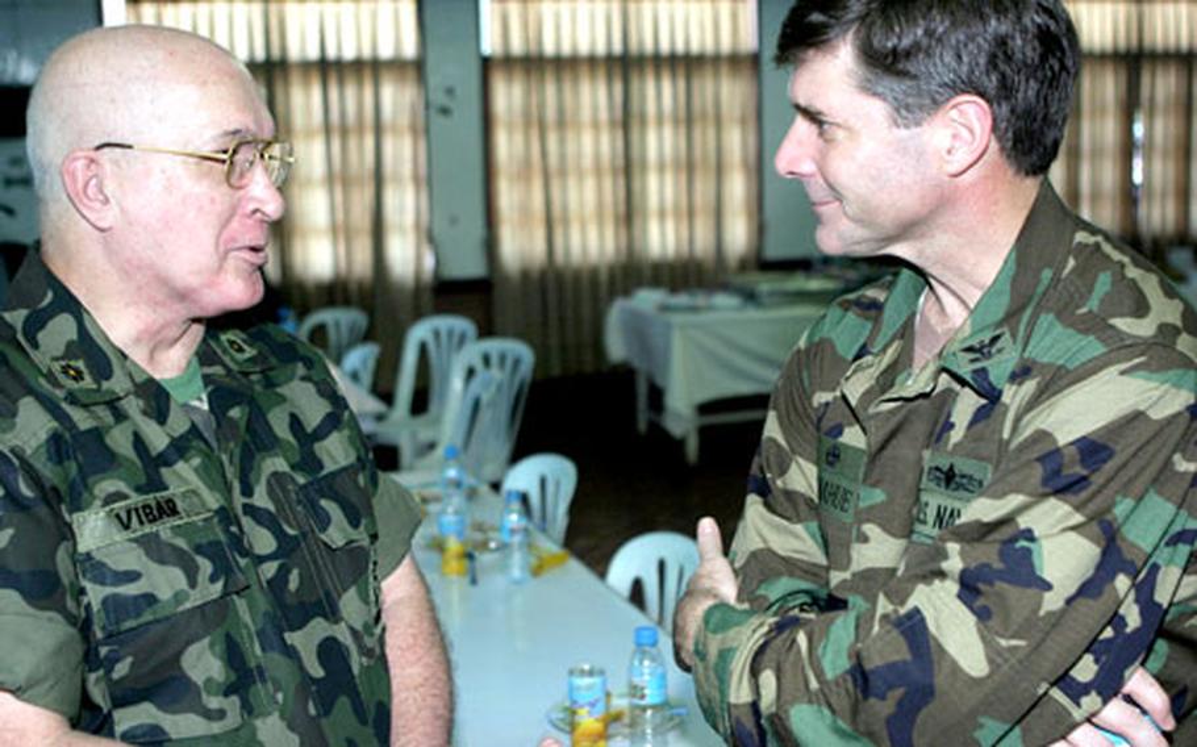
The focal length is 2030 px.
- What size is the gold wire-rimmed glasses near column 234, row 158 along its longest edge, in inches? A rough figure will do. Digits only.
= 6
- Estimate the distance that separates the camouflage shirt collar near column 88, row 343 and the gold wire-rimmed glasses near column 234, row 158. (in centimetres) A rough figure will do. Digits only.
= 18
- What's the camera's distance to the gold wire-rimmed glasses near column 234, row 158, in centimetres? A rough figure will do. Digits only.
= 155
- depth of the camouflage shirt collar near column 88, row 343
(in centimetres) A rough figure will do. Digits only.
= 153
